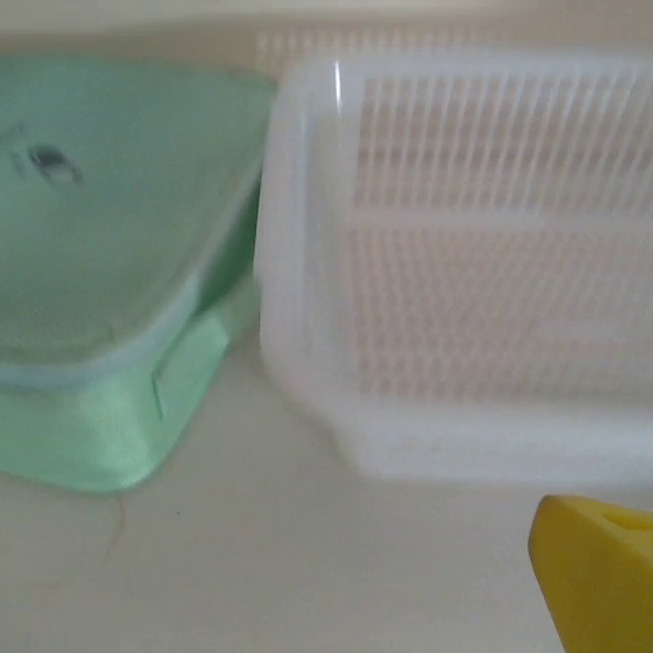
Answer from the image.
the perforated white basket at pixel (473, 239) offset left or right of the jaws ... right 14.1 cm
viewer distance to the perforated white basket ... 34.7 cm
